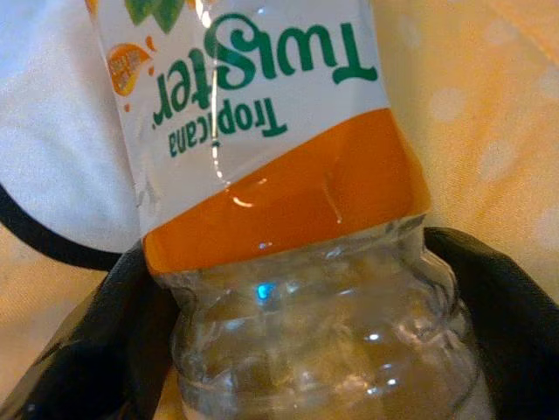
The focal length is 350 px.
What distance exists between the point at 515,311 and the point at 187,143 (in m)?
0.069

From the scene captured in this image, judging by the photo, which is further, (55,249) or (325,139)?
(55,249)

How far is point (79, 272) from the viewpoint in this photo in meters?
0.092

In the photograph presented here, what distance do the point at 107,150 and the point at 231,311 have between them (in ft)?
0.197

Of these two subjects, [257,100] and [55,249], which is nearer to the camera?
[257,100]

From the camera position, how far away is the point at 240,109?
63 millimetres

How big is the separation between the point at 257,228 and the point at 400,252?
28 millimetres

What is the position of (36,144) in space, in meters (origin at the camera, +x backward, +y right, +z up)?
(-0.096, -0.066, 0.017)

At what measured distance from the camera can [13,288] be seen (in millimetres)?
90

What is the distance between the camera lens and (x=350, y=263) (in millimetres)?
65

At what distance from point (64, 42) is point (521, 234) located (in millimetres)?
140

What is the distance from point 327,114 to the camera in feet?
0.203

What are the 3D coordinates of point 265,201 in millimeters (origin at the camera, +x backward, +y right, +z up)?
(-61, -2, 1)

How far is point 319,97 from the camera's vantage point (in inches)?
2.46

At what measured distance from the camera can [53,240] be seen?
9.2 cm

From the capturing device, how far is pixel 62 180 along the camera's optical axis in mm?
95

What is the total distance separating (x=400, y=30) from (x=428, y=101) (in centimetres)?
2.5

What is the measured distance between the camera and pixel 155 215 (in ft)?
0.225

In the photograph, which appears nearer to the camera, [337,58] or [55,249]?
[337,58]

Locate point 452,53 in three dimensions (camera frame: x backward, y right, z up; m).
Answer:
(-0.109, 0.054, 0.048)

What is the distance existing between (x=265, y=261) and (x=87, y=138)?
68 millimetres
